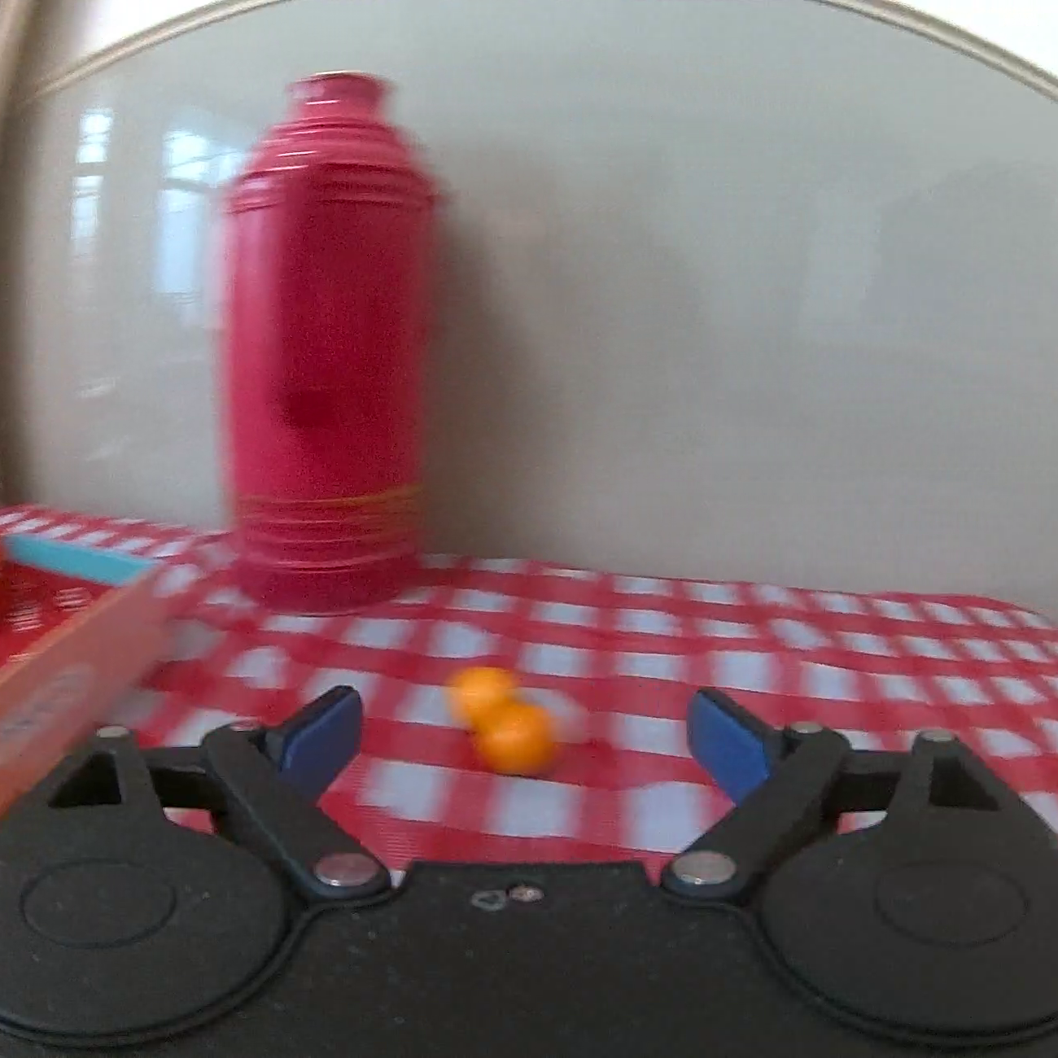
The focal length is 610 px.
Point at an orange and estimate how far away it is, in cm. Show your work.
Position in the image: (518, 740)
Opposite edges: (477, 733), (556, 742)
Span in pixels = sqrt((556 - 477)^2 + (742 - 733)^2) = 80 px
True span ≈ 3.4 cm
Depth = focal length * true span / span in pixels = 610 * 3.4 / 80 = 25.9 cm
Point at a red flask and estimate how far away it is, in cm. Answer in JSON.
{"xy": [332, 203], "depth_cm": 28.2}
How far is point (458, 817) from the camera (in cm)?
22.6
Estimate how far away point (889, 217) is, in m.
0.37
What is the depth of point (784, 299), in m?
0.41
